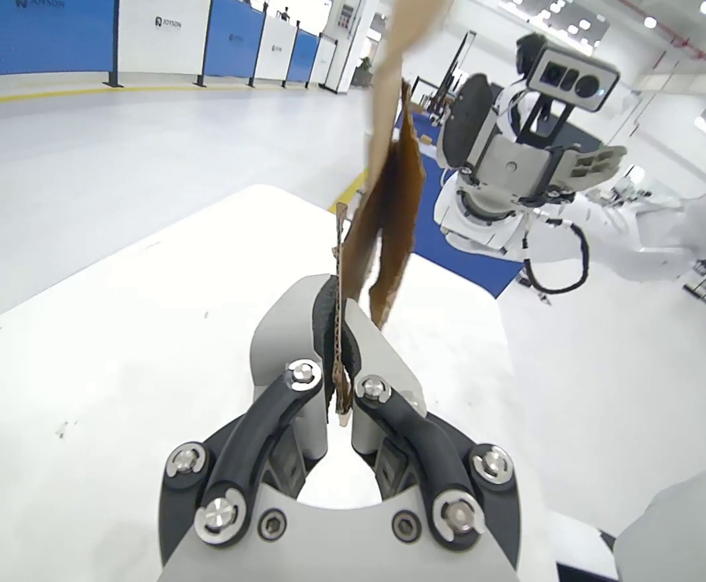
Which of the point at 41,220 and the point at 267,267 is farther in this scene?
the point at 41,220

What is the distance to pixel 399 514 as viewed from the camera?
0.061m

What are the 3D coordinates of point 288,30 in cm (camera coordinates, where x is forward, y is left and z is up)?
(461.7, 94.9, 385.2)

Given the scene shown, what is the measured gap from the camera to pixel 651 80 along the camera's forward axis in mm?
5311

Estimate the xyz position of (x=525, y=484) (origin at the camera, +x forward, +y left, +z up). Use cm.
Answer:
(35.6, -20.0, -22.3)

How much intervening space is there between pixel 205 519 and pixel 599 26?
327.42 inches

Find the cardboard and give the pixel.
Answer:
(389, 212)

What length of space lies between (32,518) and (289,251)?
43.7 cm

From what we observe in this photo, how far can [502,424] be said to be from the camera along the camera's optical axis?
41.4 cm

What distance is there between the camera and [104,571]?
171mm

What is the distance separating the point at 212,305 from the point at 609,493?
206.8cm

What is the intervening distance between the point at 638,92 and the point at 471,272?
709.4cm

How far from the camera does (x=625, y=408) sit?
6.895ft

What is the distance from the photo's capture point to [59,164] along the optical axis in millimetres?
1593

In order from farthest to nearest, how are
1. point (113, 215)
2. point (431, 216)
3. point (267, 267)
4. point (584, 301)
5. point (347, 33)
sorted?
1. point (347, 33)
2. point (584, 301)
3. point (113, 215)
4. point (431, 216)
5. point (267, 267)

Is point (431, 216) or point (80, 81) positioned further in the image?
point (80, 81)

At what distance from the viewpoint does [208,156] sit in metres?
2.385

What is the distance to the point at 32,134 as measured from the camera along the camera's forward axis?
1.711m
